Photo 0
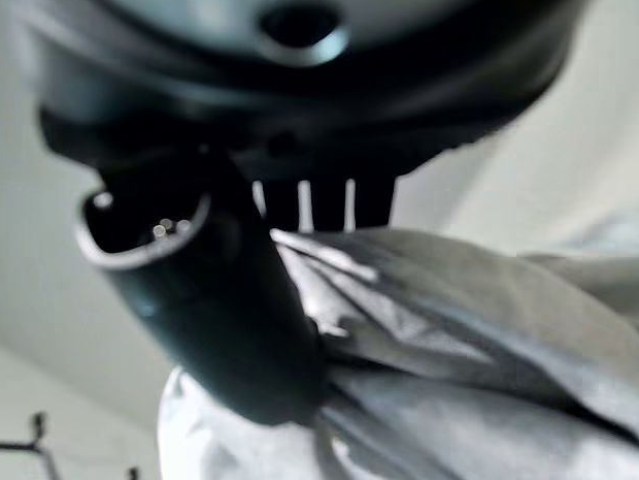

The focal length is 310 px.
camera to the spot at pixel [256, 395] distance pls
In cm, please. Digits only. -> 7.3
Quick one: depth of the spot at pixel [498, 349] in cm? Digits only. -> 8.2
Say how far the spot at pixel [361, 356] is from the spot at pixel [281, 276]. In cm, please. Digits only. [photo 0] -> 3.9
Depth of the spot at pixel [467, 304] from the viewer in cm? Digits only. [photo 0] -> 8.4
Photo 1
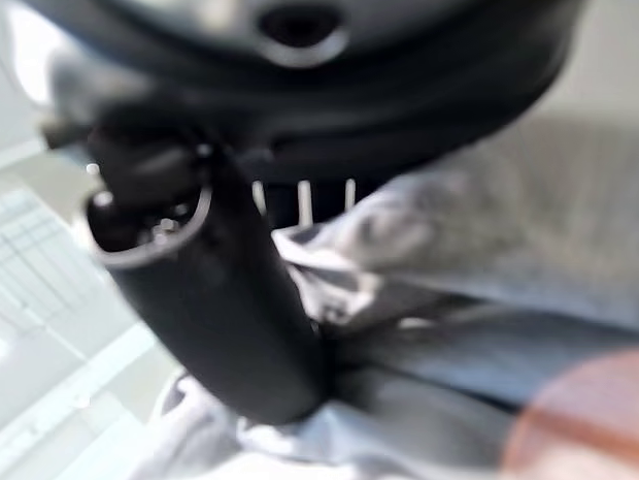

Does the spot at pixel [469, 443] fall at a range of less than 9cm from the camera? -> yes
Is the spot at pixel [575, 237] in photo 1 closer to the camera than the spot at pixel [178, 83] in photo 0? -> no
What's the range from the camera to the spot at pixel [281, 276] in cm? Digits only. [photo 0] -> 6.6
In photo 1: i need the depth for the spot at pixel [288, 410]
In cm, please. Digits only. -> 7.7
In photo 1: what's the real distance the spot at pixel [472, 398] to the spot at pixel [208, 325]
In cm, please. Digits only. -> 6.2
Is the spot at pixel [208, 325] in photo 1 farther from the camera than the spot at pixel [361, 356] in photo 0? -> no
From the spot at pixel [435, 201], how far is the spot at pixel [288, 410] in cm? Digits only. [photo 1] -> 6.4
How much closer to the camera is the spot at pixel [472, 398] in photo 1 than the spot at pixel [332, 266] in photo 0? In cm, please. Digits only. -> 2.9
